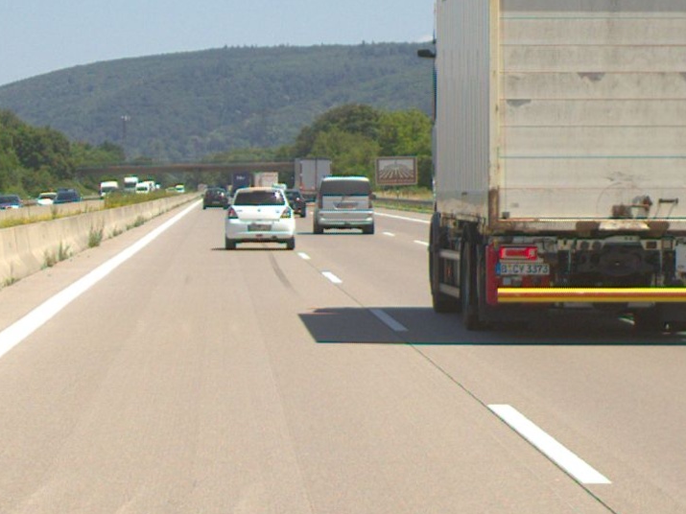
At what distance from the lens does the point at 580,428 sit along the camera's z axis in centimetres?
2072

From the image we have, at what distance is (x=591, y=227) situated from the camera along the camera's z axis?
30.2 metres

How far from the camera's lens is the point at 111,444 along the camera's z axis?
19257 mm

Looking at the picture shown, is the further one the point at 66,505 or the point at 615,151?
the point at 615,151

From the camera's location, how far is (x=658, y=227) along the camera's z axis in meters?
30.1

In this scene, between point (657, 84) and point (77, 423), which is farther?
point (657, 84)

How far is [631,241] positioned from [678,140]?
3.44 feet

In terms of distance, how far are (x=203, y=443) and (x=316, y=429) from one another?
1.15 meters

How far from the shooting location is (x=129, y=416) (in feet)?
69.8

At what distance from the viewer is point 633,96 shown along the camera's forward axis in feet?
98.9

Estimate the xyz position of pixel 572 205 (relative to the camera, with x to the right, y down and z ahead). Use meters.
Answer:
(2.10, -0.47, 30.18)

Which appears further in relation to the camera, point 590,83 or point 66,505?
point 590,83

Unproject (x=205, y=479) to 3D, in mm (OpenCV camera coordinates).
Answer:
(-710, 1150, 17053)

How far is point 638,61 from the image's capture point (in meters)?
30.2

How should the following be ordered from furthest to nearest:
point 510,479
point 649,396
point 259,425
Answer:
point 649,396 > point 259,425 > point 510,479

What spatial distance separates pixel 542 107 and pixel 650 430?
32.0ft

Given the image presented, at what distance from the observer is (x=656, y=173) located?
30.2 m

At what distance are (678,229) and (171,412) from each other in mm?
9213

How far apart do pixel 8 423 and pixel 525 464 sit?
13.8 feet

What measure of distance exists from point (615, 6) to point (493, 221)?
5.80 meters

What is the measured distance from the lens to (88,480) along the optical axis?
16.9 m

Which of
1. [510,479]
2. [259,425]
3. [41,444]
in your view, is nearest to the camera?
[510,479]

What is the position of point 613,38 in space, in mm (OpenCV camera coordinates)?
(2479, -1982, 30167)
